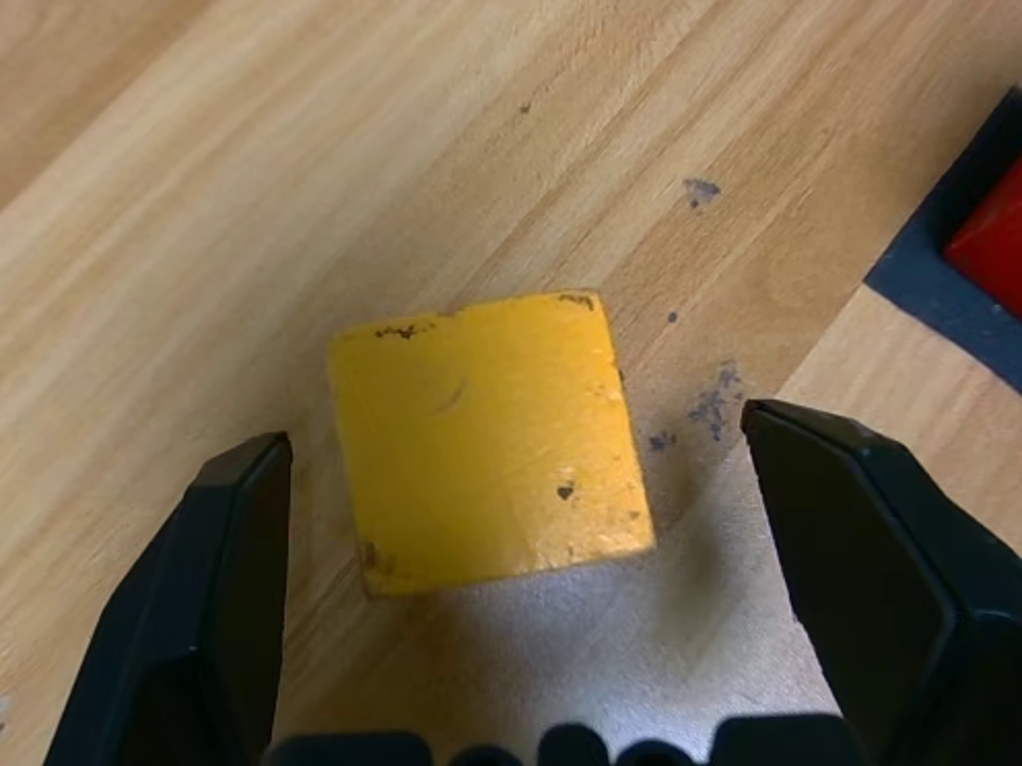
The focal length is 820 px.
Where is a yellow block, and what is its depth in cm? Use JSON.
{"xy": [487, 441], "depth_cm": 10.9}
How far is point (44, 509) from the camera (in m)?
0.146
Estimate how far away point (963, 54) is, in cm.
16.3
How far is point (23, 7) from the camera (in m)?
0.167
